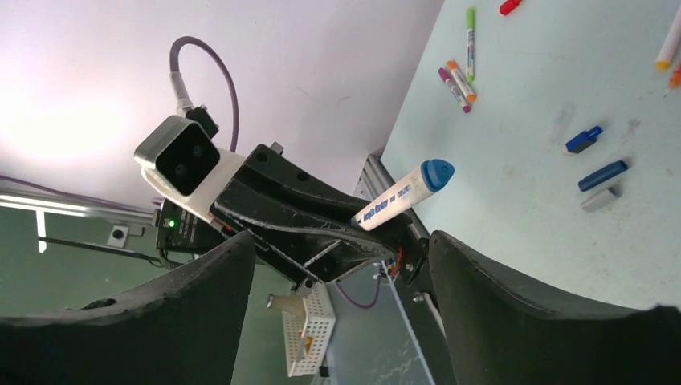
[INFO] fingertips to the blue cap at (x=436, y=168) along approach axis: 8 millimeters.
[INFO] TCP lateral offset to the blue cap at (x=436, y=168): 35 millimeters to the right.
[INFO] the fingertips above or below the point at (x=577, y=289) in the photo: Above.
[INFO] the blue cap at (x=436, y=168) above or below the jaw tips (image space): Above.
